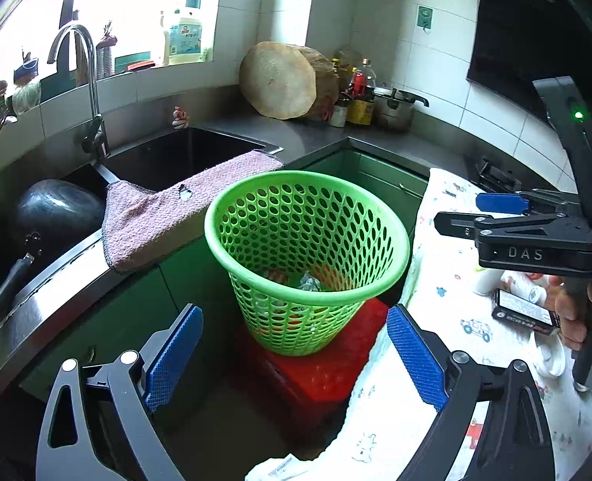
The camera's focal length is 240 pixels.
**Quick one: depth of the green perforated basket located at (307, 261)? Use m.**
0.507

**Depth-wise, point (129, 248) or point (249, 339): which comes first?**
point (129, 248)

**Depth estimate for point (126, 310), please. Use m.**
0.284

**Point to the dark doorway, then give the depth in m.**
Not in frame

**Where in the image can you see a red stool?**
(325, 363)

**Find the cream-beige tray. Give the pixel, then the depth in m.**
Not in view

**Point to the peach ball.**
No peach ball in view

